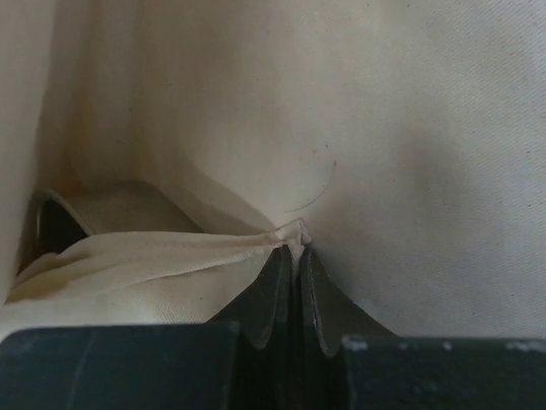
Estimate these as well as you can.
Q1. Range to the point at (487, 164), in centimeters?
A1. That's 9.7 cm.

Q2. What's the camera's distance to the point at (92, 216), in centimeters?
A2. It's 16.9 cm away.

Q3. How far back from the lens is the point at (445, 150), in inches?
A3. Roughly 4.1 in from the viewpoint.

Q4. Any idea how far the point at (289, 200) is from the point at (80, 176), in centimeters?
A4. Looks like 12.8 cm.

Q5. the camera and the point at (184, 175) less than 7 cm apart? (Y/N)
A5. N

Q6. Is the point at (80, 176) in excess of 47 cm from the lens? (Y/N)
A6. N

